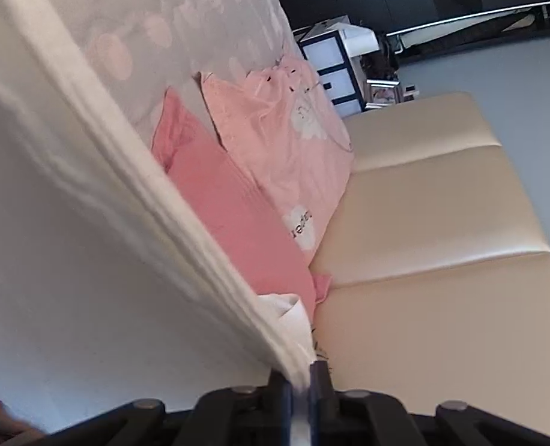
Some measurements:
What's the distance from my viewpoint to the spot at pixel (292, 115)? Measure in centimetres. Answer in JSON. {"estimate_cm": 98.5}
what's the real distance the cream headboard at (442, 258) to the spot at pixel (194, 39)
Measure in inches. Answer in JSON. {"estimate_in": 25.2}
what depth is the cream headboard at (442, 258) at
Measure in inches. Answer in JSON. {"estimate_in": 33.2}
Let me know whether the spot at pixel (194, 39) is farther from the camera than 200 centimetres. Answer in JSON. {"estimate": false}
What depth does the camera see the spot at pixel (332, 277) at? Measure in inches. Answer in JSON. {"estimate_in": 36.5}
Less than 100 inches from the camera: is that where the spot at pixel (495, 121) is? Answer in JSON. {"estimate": true}
